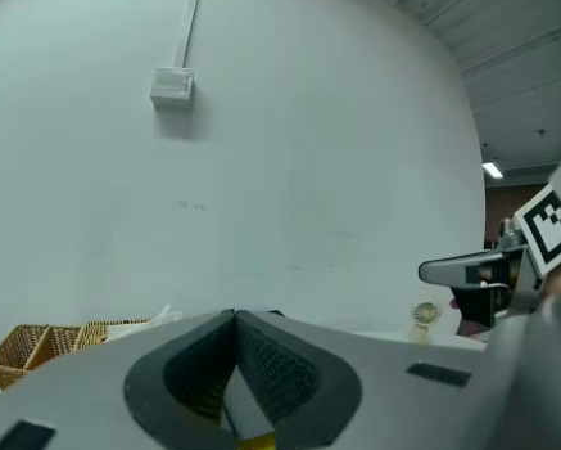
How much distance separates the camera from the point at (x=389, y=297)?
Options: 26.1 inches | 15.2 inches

26.1 inches

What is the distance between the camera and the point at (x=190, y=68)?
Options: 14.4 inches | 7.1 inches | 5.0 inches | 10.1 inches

14.4 inches

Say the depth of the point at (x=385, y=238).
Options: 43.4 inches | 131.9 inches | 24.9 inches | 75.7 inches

24.9 inches

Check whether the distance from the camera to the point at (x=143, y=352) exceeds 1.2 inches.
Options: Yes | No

Yes

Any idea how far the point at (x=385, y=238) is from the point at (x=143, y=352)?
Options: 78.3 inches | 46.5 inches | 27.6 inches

27.6 inches

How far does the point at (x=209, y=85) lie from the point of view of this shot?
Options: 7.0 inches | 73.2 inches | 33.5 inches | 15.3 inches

15.3 inches

